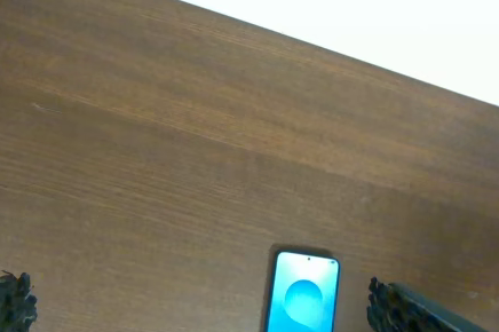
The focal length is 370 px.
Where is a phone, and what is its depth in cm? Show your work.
Position in the image: (306, 274)
Opposite edges: (266, 310), (334, 318)
Apparent size = √((334 - 266)² + (318 - 310)²) = 68 px
Real size ≈ 7.7 cm
Distance from the camera = focal length × real size / apparent size = 370 × 7.7 / 68 = 41.9 cm
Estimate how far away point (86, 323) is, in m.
0.369
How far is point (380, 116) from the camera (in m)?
0.464
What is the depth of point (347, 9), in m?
0.385
